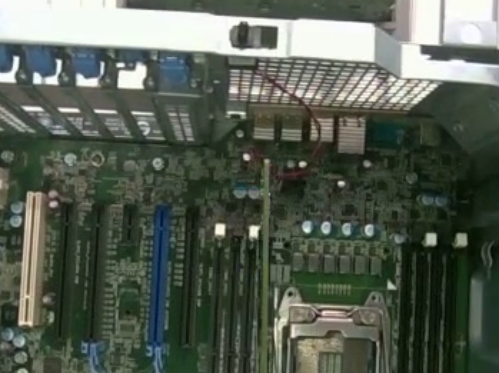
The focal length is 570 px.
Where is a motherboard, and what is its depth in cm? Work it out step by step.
Position in the image: (303, 295)
Edges: (0, 338), (464, 329)
Size in the image = √((464 - 0)² + (338 - 329)²) = 464 px
Physical size ≈ 30.3 cm
Distance = focal length · physical size / size in the image = 570 · 30.3 / 464 = 37.2 cm
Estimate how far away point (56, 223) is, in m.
0.370
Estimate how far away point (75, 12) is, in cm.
22.6
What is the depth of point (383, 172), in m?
0.378
